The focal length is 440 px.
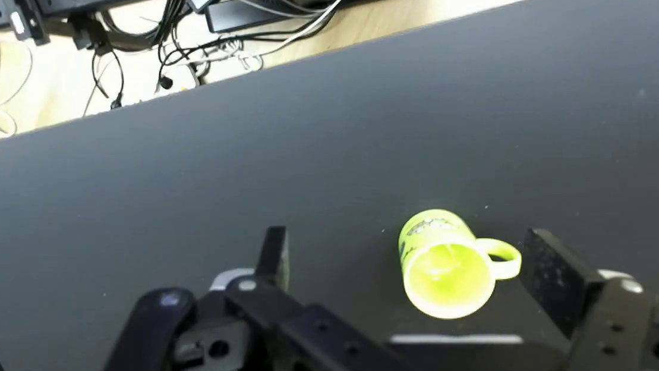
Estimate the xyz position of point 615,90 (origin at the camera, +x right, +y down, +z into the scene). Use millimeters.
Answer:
(299, -99, 462)

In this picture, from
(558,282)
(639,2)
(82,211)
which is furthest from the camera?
(82,211)

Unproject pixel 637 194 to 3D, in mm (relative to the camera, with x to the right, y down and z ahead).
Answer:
(342, 10, 487)

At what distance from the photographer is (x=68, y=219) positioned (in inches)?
21.46

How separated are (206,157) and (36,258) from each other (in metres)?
0.274

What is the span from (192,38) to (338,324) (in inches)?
50.12

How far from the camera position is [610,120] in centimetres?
46.9

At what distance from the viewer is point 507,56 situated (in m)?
0.461

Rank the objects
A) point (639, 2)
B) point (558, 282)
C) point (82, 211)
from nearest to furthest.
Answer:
point (558, 282)
point (639, 2)
point (82, 211)

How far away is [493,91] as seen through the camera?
0.470 meters

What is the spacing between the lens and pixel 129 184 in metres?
0.527

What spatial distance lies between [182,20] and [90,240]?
856 millimetres

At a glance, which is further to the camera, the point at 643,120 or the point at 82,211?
the point at 82,211

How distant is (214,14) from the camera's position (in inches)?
46.45

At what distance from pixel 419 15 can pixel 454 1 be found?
97 mm

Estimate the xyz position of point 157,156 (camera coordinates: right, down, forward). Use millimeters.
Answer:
(-204, -34, 516)

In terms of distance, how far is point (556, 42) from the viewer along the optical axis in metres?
0.454

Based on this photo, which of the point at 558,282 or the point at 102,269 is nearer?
the point at 558,282

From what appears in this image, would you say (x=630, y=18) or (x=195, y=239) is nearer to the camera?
(x=630, y=18)

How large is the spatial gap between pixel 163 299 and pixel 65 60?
1472 millimetres

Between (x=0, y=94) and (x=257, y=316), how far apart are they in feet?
5.324

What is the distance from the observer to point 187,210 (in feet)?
1.737

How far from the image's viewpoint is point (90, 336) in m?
0.589
